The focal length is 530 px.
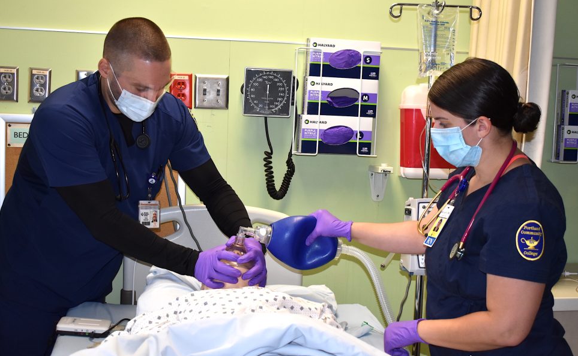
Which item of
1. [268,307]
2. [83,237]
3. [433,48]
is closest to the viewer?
[268,307]

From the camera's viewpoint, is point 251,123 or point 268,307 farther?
point 251,123

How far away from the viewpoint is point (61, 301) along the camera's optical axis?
6.63 feet

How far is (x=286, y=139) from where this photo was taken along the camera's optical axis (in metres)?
2.72

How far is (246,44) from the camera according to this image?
8.68 ft

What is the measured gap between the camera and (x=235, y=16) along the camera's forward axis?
2.64m

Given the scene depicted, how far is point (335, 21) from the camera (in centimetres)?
270

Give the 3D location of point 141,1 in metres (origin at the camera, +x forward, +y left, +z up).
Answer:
(2.57, 0.72, 0.86)

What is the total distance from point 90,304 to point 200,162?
714mm

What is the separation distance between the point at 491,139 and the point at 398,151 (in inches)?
49.7

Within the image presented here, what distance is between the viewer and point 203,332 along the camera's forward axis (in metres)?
1.35

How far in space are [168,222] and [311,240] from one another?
0.95 metres

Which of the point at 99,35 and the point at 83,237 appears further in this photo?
the point at 99,35

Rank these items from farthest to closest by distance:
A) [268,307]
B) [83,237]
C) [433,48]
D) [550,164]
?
[550,164], [433,48], [83,237], [268,307]

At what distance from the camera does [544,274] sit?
138 cm

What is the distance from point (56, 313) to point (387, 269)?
1.66 m

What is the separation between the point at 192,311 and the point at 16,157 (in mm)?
1511

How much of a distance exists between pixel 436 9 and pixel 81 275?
1.82m

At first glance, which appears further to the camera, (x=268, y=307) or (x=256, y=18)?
(x=256, y=18)

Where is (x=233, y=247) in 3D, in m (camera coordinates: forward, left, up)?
(1.88, 0.20, -0.25)

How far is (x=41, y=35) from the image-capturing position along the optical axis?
2516 mm

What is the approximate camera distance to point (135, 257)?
6.07 ft

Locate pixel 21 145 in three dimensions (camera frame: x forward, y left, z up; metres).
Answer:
(2.53, 1.28, 0.16)
